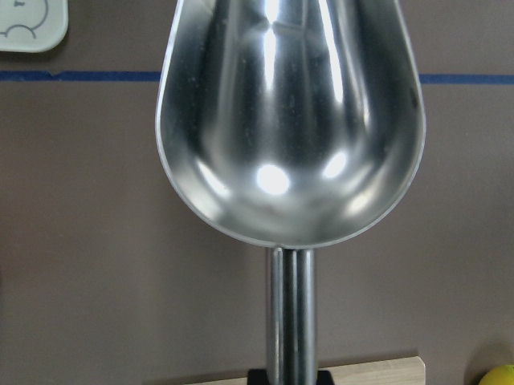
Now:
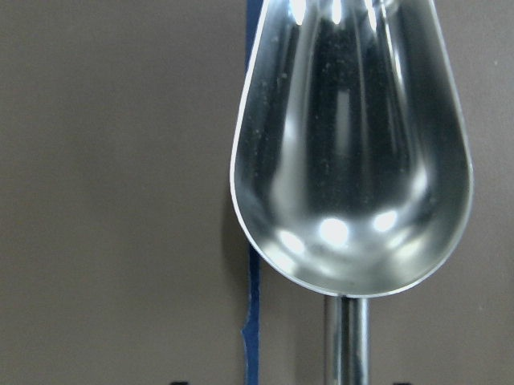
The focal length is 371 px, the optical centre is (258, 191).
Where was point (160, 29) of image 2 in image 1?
hidden
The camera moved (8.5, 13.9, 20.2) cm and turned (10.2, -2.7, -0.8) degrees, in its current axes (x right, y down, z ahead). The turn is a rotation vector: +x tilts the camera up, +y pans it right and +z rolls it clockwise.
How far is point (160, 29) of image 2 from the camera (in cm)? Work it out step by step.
In image 1: hidden, so can't triangulate
Estimated depth: about 19.0 cm
